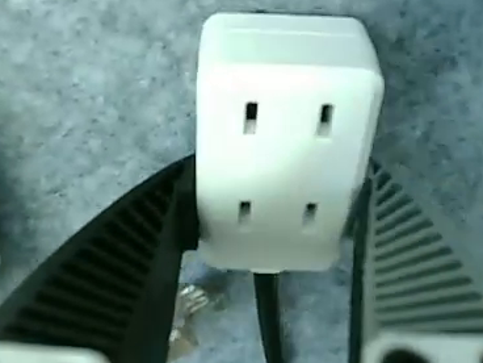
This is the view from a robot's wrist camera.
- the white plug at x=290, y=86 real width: 1 inch.
